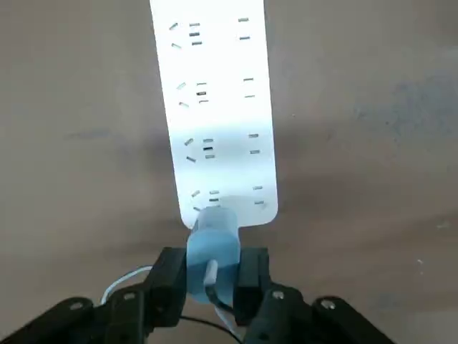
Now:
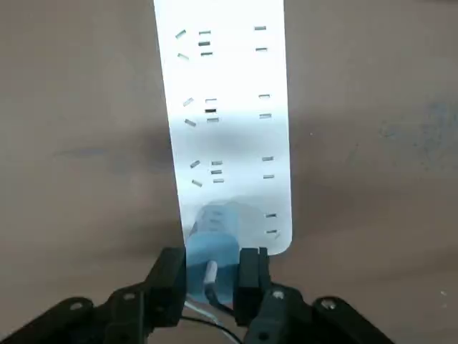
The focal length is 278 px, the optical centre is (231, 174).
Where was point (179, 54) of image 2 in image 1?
[172, 44]
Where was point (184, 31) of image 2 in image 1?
[177, 24]
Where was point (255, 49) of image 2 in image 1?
[239, 39]
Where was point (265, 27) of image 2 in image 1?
[248, 18]
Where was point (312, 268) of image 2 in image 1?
[298, 239]
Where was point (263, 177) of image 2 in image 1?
[250, 152]
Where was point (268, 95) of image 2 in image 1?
[252, 79]
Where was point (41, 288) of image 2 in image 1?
[51, 263]
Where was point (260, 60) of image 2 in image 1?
[243, 48]
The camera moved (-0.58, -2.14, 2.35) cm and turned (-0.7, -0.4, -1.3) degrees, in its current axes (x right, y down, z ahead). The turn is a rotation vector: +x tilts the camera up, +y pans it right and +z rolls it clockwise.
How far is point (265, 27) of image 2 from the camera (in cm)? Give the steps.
Same point in image 1: (248, 18)
Lens distortion: small
With the camera's turn undone = (248, 18) rotated by (0.7, 0.4, 1.3) degrees = (254, 14)
Disparity in y = 14 - 27 = -13 px
Pixels from centre = 14 - 174 = -160 px
Depth = (focal length * move down - pixels from centre * move ahead) / disparity = (278 * (-2.14) - (-160) * 2.35) / (-13) = (-594.92 - (-376)) / (-13) = -218.92 / (-13) = 16.8 cm
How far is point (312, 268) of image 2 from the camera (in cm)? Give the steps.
Same point in image 1: (298, 239)
Lens distortion: small
With the camera's turn undone = (298, 239) rotated by (0.7, 0.4, 1.3) degrees = (298, 237)
Disparity in y = 237 - 268 = -31 px
Pixels from centre = 237 - 174 = 63 px
Depth = (focal length * move down - pixels from centre * move ahead) / disparity = (278 * (-2.14) - 63 * 2.35) / (-31) = (-594.92 - 148.05) / (-31) = -742.97 / (-31) = 24.0 cm
